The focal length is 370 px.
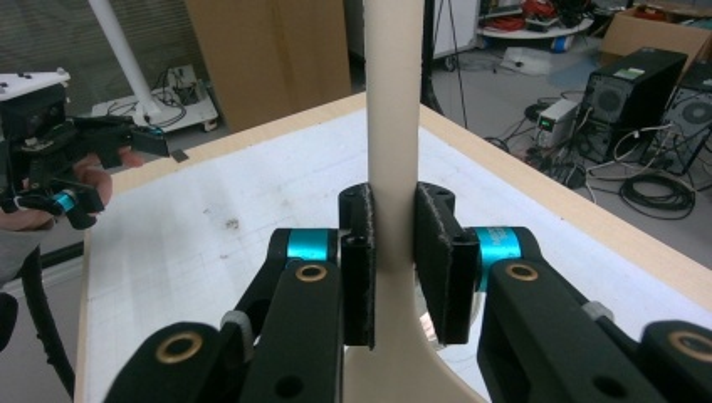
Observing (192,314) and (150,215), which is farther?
(150,215)

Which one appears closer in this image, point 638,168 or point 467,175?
point 467,175

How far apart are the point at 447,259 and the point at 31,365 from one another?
4.794 ft

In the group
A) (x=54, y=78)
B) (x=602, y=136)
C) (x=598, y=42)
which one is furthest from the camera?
(x=598, y=42)

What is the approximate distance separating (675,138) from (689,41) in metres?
0.821

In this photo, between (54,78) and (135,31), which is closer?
(54,78)

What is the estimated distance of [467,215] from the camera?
1.445 ft

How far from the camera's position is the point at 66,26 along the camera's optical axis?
2.142 meters

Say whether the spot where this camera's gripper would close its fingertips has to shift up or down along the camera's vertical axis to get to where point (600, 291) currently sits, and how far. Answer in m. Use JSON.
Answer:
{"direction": "down", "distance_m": 0.079}

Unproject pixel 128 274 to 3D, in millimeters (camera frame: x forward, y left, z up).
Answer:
(419, 262, -85)

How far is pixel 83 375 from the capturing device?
33.1cm

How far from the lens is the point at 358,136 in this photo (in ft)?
1.999

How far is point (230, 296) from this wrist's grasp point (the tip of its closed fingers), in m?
0.317

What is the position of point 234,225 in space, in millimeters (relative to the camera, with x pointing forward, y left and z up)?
(466, 155, -32)

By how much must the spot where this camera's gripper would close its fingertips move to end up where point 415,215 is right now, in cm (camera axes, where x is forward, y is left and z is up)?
(-1.1, -0.8, 0.2)

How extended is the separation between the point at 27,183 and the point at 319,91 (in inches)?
77.79

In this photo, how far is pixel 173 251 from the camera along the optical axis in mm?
441

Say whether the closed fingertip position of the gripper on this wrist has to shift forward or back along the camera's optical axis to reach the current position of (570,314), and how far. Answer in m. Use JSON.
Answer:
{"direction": "back", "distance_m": 0.057}

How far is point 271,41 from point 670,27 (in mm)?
2046

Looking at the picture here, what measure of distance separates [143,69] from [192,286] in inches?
95.05

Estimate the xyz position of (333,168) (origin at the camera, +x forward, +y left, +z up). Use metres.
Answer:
(0.544, 0.033, 0.048)

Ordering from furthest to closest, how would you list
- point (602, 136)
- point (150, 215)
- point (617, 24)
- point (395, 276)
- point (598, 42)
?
point (598, 42) > point (617, 24) > point (602, 136) > point (150, 215) > point (395, 276)

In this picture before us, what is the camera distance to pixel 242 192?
51.8cm

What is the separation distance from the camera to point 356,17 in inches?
89.63

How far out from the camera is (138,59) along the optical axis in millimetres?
2263

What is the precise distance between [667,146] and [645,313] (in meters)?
1.446

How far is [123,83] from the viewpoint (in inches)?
94.74
